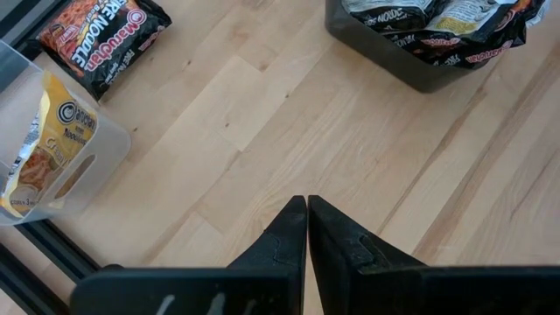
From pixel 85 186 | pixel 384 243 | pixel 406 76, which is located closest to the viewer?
pixel 384 243

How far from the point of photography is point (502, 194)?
1.125 feet

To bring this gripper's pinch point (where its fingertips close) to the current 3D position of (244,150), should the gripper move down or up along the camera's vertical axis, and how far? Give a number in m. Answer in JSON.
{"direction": "up", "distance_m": 0.031}

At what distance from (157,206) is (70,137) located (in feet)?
0.390

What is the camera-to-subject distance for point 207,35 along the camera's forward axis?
15.00 inches

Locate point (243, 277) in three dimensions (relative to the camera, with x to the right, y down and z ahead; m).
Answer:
(-0.005, 0.014, 0.034)

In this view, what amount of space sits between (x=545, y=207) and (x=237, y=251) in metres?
0.376

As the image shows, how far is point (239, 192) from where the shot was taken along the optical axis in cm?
34.6

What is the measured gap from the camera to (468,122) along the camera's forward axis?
1.174ft

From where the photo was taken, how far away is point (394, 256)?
0.199 ft

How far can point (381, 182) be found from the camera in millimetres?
346

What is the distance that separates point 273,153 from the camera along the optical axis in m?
0.353

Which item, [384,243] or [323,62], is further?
[323,62]

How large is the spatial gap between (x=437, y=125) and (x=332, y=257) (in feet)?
1.141

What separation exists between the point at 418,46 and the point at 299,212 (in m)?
0.287

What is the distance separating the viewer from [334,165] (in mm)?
350

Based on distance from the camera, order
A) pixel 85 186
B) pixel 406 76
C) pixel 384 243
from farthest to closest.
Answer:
pixel 406 76, pixel 85 186, pixel 384 243

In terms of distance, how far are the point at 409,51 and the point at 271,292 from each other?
337 mm

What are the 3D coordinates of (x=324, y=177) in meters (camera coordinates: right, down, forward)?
(0.051, 0.021, 0.348)

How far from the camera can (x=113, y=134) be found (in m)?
0.317

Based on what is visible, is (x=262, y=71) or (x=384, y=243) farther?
(x=262, y=71)

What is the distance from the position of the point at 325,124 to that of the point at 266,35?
14.7 centimetres

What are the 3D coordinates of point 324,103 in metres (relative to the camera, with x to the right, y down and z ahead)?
(0.054, -0.073, 0.363)

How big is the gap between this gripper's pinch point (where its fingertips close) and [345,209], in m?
0.244

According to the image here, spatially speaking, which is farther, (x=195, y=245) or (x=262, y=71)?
(x=262, y=71)

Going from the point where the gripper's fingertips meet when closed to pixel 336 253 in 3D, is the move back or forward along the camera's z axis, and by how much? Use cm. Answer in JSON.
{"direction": "back", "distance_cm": 4.2}

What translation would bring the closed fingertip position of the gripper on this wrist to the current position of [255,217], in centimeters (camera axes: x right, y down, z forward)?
(-4.2, 5.0, 23.1)
